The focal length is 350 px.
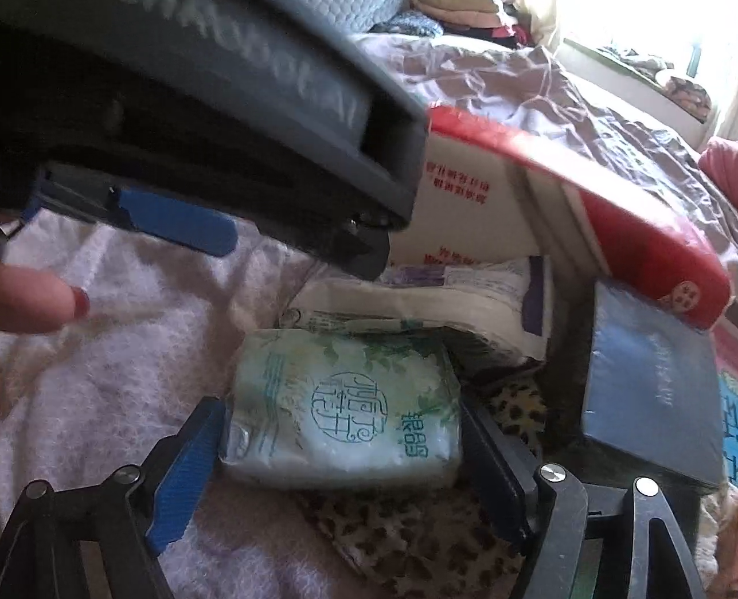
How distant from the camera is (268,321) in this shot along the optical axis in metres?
0.144

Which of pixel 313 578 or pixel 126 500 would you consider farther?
pixel 313 578

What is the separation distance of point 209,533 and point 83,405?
0.234ft

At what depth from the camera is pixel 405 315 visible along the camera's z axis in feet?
0.392

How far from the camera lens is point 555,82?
0.516m

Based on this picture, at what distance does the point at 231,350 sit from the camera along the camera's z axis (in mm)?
132

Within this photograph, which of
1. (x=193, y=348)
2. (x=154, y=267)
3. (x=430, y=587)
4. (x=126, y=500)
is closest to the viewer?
(x=126, y=500)

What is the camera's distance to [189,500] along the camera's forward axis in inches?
2.81

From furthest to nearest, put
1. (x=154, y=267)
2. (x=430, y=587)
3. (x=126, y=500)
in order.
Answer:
(x=154, y=267) > (x=430, y=587) > (x=126, y=500)

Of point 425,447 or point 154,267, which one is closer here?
point 425,447

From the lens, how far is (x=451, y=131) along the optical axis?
0.437 feet

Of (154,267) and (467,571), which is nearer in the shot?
(467,571)

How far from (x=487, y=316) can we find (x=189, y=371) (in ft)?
0.365

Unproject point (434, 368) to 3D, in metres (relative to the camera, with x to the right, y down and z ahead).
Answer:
(0.021, 0.022, 0.112)

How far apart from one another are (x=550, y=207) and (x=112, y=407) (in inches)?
7.33

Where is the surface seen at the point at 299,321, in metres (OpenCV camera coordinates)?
(-0.025, 0.008, 0.129)

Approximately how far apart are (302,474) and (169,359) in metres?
0.074

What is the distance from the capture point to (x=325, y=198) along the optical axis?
1.68 inches

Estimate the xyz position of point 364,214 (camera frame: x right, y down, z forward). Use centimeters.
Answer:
(0.0, -1.1, 4.5)

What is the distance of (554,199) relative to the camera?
0.402 feet

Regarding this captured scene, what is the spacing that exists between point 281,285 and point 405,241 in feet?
0.202

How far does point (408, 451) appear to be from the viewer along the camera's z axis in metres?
0.092

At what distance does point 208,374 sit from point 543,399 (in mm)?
125
